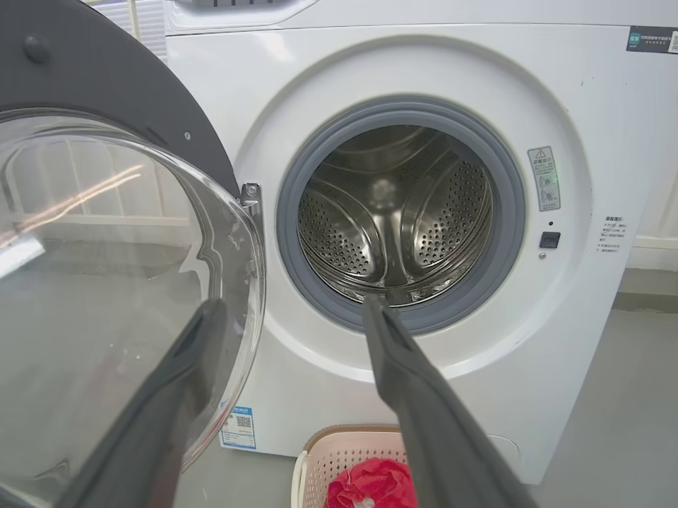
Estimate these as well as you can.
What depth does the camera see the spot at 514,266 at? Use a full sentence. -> The spot at 514,266 appears at a camera distance of 19.7 in.
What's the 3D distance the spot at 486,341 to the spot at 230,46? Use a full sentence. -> Measured in 3D, the distance from the spot at 486,341 to the spot at 230,46 is 21.1 in.
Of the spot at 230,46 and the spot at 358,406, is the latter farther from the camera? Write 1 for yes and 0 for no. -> 1
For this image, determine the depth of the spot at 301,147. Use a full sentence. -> The distance between the lens and the spot at 301,147 is 18.3 in.
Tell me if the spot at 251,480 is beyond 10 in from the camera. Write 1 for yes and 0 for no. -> 1
